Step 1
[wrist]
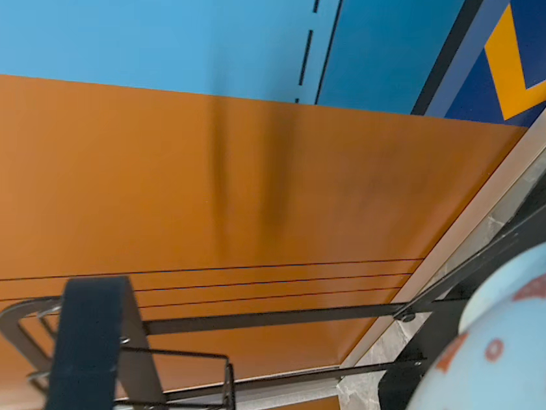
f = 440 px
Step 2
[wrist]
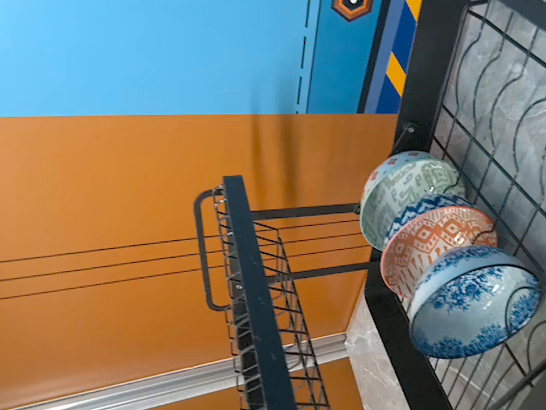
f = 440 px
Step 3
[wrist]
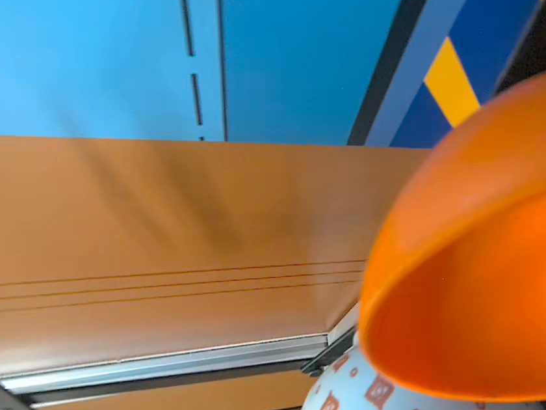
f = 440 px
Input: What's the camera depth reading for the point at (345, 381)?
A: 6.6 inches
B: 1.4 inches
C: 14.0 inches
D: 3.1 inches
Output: A
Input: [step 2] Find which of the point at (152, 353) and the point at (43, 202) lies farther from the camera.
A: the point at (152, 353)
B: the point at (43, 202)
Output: A
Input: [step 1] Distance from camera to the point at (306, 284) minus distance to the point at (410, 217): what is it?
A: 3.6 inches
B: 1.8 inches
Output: A
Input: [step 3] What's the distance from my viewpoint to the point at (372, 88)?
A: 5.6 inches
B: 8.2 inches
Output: B
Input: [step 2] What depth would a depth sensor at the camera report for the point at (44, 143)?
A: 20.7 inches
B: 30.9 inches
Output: A
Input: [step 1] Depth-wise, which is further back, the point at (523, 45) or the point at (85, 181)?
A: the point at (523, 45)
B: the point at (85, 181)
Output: B
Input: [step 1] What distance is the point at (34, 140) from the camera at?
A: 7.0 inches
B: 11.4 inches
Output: B
